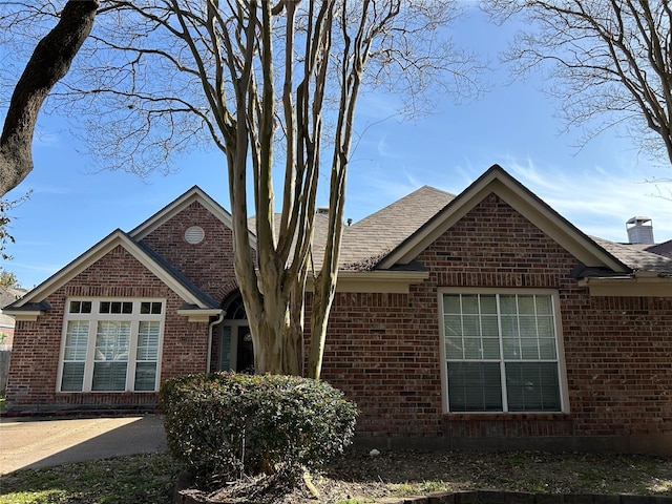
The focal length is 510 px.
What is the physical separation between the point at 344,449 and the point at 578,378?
4042 mm

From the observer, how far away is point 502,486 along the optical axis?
6.11m

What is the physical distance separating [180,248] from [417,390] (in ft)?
33.0

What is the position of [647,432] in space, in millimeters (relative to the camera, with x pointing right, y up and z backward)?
(5153, -2981, -8375)

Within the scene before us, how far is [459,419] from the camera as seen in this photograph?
809cm

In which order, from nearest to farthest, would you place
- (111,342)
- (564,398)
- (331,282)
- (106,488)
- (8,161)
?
(8,161) → (106,488) → (331,282) → (564,398) → (111,342)

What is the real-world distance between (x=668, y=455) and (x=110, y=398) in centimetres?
1263

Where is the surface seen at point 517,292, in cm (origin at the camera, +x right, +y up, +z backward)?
(311, -69, -868)

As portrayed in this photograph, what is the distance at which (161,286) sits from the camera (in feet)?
46.5

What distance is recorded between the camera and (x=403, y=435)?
316 inches

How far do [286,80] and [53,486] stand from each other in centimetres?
583

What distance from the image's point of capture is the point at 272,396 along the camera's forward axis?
200 inches

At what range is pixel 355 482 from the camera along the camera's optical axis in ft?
20.1

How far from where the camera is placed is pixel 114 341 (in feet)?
45.7

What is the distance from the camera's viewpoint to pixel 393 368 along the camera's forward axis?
8.23 m

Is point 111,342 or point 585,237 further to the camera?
point 111,342

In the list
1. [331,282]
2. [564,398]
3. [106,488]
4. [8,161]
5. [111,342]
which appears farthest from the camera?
[111,342]

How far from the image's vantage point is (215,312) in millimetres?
13766

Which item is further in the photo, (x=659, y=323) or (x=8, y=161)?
(x=659, y=323)

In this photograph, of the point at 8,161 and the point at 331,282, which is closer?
the point at 8,161

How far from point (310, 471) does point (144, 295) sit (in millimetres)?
9996

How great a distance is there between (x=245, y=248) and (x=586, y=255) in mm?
6009

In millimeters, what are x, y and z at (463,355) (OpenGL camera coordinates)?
(2119, -1718, -8406)
